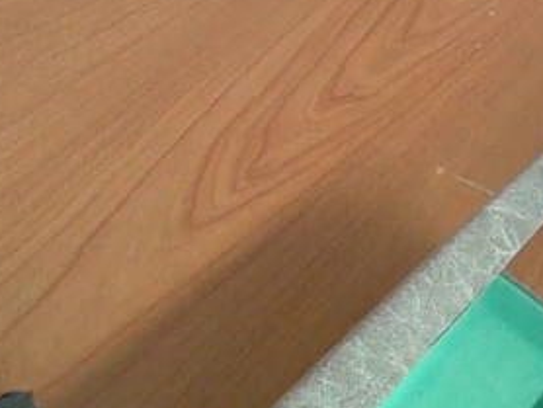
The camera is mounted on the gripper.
Prompt: What's the z-distance of the point at column 65, row 205 from the camera?
Options: 306 millimeters | 212 millimeters
Response: 306 millimeters

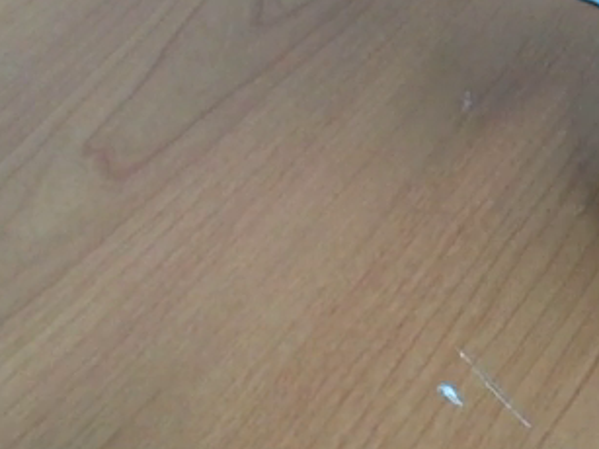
Prompt: What's the z-distance of the point at column 383, row 110 from the camera?
Options: 73 millimeters | 564 millimeters | 144 millimeters | 285 millimeters
Response: 285 millimeters

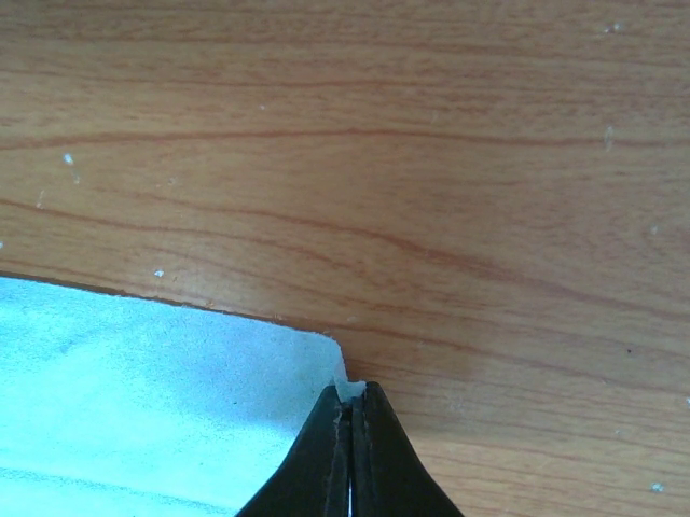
Prompt: What's the z-distance of the point at column 620, row 285 from the camera?
Options: 88 millimeters | 48 millimeters
Response: 88 millimeters

